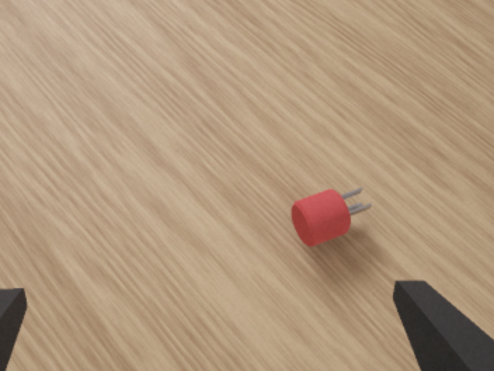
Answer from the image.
The forward offset of pixel (468, 42) from the gripper's fingertips along the gripper's axis is 36 centimetres.
The gap between the jaw tips and the charger at (324, 215) is about 23 centimetres.
Right now, pixel (254, 238) is 25 centimetres from the gripper tips.
Relative to the jaws, the side-to-side position of pixel (468, 42) is 22 centimetres right.
